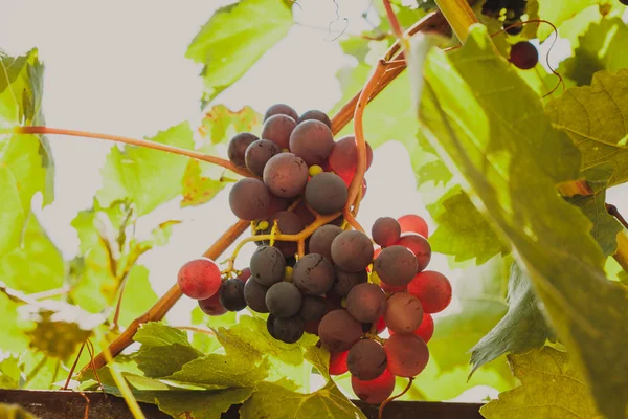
How far does the single grape near (312, 141) sit from the brown vine stem near (241, 225)?
Answer:
Best guess: 0.07 m.
Which would the camera see as farther away: the cluster of dark grapes near (329, 262) or the sunlit leaf near (146, 172)?
Answer:
The sunlit leaf is further.
open gripper how much for the cluster of dark grapes near (329, 262)?
Answer:
That'd be about 0.09 m.
What's the real length of the brown vine stem near (241, 225), longest dimension?
Answer:
About 0.22 m.
